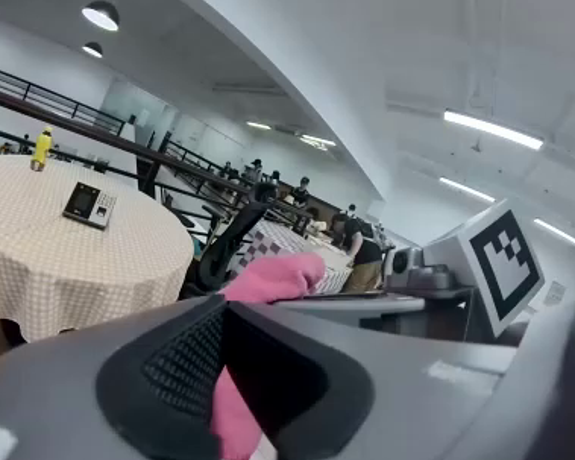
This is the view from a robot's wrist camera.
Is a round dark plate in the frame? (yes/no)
no

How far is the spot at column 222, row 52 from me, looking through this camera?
around 4.42 meters

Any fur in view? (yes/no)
no

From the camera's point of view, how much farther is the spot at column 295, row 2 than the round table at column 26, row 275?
around 1.44 meters

